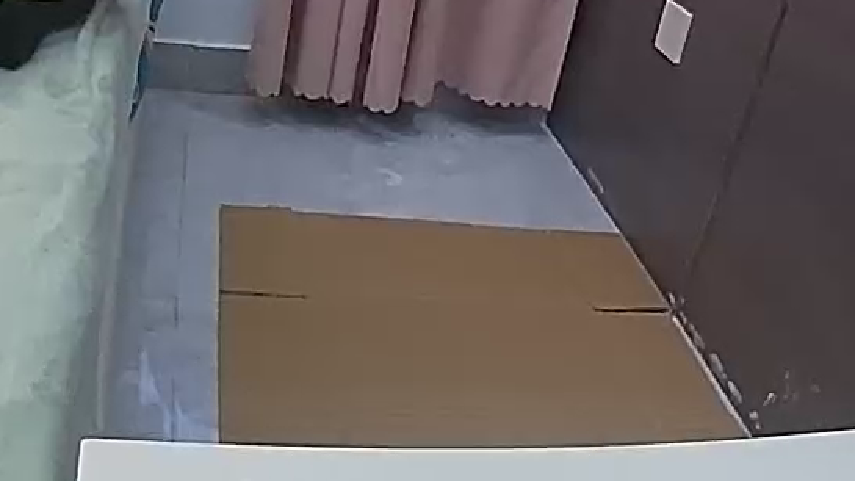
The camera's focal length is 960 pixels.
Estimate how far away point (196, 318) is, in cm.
126.1
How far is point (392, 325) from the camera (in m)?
1.326
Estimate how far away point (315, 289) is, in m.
1.363
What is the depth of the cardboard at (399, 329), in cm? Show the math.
Actual size ≈ 67.9 cm
Opposite edges: (219, 324), (682, 337)
Apparent size = √((682 - 219)² + (337 - 324)²) = 463 px
Depth = focal length × actual size / apparent size = 960 × 67.9 / 463 = 140.8 cm
